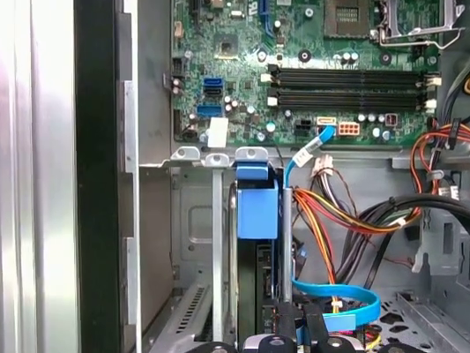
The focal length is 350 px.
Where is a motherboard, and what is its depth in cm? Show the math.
Position in the image: (278, 53)
Endpoints: (172, 57), (437, 57)
Size in the image = 437 - 172 = 265 px
Actual size ~ 24.4 cm
Depth = focal length * actual size / size in the image = 350 * 24.4 / 265 = 32.2 cm
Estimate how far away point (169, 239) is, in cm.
32.9
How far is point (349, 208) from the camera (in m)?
0.311
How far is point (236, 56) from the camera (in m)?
0.318
